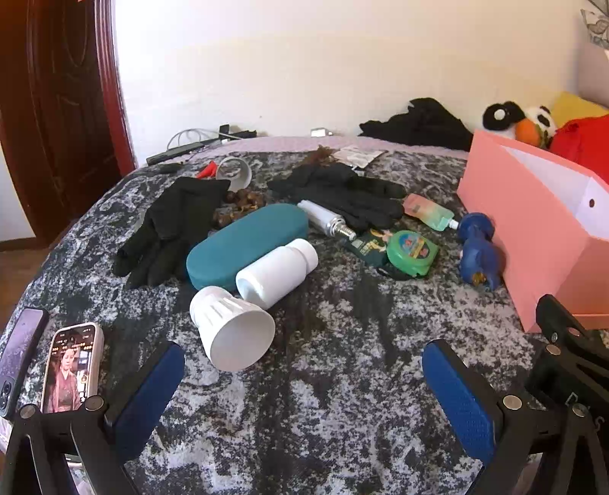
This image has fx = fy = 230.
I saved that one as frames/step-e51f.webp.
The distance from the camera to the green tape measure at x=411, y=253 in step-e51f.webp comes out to 0.263 m.
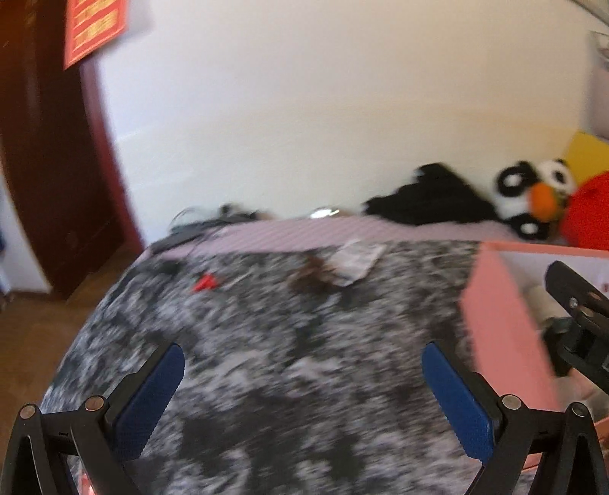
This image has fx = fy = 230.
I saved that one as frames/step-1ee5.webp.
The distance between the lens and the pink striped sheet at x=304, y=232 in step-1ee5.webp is 0.641 m.
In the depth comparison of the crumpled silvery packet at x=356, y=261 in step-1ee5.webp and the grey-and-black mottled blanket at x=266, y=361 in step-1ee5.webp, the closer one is the grey-and-black mottled blanket.
